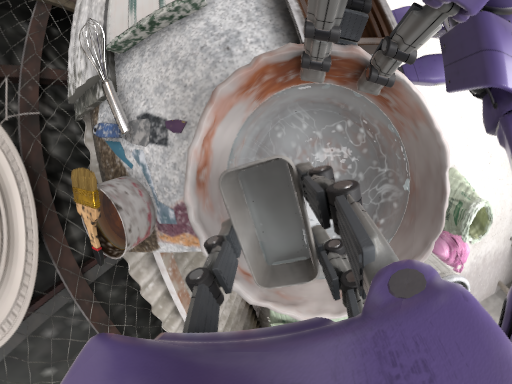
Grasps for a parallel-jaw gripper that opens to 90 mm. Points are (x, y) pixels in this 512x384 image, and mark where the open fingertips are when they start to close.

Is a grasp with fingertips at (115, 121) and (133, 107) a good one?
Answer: Yes

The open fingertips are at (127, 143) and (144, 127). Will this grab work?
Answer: No

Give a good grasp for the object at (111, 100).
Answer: [[115, 124], [131, 89]]

